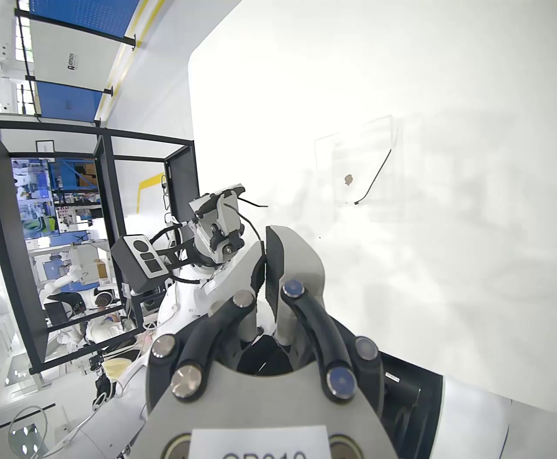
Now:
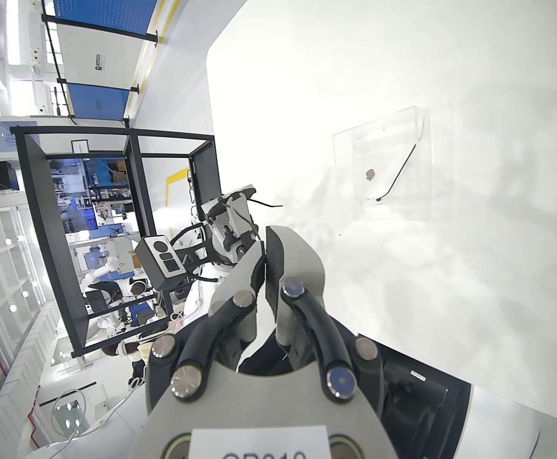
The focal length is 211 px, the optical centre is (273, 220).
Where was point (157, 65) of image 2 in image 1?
[134, 68]
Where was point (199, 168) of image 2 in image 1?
[176, 173]
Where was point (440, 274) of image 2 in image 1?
[413, 272]
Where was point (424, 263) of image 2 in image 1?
[398, 262]
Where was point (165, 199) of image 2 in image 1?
[136, 205]
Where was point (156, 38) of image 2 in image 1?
[134, 42]
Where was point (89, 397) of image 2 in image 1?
[48, 419]
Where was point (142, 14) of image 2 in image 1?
[121, 17]
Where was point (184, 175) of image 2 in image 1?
[158, 181]
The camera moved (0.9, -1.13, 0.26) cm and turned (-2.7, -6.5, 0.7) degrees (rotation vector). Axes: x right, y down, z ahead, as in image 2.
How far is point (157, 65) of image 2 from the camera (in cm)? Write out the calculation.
Match in image 1: (134, 68)
Lens distortion: too large to triangulate
Estimated depth ≈ 225.3 cm
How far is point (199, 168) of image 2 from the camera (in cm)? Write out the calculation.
Match in image 1: (176, 173)
Lens distortion: small
With the camera's turn undone = (176, 173) rotated by (2.7, 6.5, -0.7) degrees = (202, 166)
Parallax in x = 202 − 199 = 3 px, too small to triangulate
Estimated depth ≈ 112.9 cm
